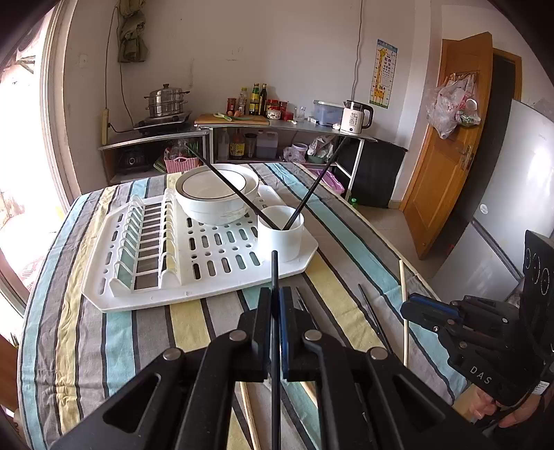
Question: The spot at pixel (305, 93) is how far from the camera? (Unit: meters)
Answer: 1.392 m.

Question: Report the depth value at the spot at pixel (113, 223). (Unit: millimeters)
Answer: 358 mm.

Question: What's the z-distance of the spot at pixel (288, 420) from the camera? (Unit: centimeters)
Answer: 16.0 cm.

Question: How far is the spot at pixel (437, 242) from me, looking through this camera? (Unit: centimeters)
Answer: 149.4 cm.

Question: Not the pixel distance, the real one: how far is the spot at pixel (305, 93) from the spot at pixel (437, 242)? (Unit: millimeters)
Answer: 1688 mm.

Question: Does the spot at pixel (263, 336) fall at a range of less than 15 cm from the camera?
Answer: Yes.

